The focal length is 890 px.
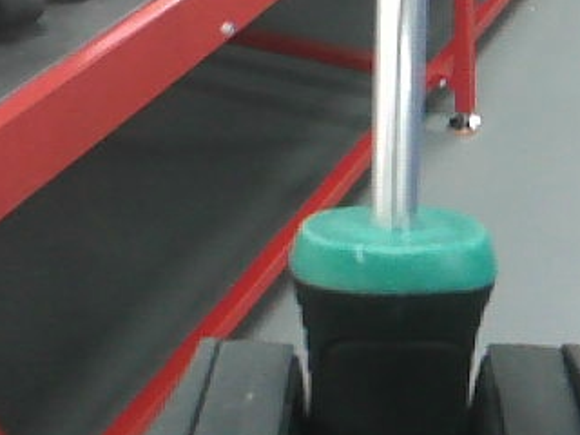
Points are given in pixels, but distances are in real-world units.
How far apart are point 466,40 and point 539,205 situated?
0.393 m

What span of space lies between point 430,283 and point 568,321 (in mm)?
1579

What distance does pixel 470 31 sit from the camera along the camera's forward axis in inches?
74.81

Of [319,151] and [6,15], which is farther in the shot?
[319,151]

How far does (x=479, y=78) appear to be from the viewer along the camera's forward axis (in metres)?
2.237

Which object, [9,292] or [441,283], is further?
[9,292]

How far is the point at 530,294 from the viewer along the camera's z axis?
1.649m

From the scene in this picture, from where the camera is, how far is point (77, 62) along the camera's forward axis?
0.962m

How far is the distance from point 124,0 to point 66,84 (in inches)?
6.24

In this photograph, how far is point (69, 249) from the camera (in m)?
1.916

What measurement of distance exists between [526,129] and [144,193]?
2.891 feet

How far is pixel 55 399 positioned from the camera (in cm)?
161.5

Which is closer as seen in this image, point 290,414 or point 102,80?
point 290,414

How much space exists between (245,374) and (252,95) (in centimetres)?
220.7

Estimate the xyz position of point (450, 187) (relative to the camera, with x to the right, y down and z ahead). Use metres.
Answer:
(0.345, -0.064, 1.911)

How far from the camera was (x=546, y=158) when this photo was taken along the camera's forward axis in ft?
6.380

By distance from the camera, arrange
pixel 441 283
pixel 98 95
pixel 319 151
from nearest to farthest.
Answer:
1. pixel 441 283
2. pixel 98 95
3. pixel 319 151

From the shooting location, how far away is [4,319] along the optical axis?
5.860ft

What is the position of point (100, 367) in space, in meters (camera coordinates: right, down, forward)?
(-0.329, 0.261, 1.657)

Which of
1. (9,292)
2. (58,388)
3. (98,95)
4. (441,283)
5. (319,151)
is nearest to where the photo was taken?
(441,283)

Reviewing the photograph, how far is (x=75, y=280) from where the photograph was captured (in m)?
1.841

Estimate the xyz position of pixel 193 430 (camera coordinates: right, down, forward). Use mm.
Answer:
(-10, 22, 98)

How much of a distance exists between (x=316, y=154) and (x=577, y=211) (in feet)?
1.987
